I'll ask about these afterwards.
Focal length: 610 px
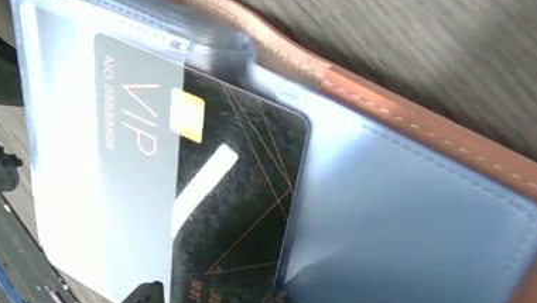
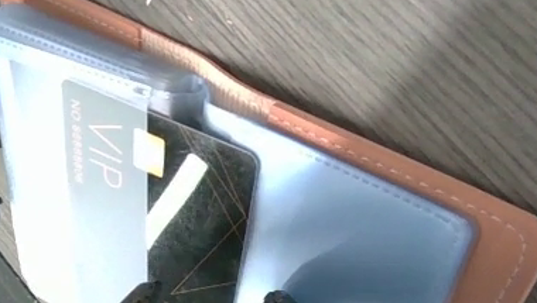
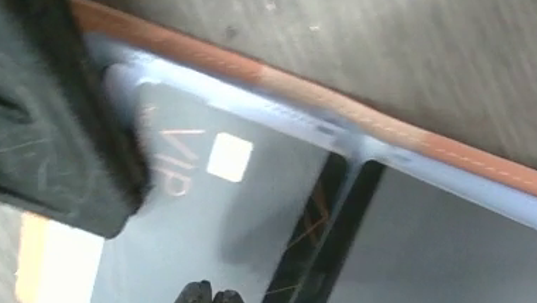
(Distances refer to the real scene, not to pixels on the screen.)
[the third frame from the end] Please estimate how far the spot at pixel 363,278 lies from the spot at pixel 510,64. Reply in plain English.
~4.8 centimetres
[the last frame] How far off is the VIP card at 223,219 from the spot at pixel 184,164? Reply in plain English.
Close to 1.7 centimetres.
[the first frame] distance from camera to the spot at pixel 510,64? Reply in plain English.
Its depth is about 9.9 centimetres.
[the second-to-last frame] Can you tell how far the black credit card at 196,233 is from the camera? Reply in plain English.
It's about 14.6 centimetres away.
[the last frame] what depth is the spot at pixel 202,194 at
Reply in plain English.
Somewhere near 15.1 centimetres.
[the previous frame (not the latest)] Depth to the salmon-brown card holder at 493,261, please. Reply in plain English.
The camera is 11.2 centimetres from the salmon-brown card holder at 493,261.
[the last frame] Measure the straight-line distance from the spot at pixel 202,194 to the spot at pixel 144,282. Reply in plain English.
Looks like 3.3 centimetres.
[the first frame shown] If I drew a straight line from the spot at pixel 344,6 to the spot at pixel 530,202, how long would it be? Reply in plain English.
Around 4.7 centimetres, point to point.
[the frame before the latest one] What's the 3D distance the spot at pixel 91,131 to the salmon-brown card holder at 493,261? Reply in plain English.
Somewhere around 9.6 centimetres.
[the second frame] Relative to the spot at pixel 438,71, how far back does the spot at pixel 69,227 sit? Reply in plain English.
The spot at pixel 69,227 is 6.1 centimetres farther back.
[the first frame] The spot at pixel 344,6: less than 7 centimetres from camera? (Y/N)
N
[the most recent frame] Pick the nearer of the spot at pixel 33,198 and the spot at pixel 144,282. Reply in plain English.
The spot at pixel 33,198 is closer.
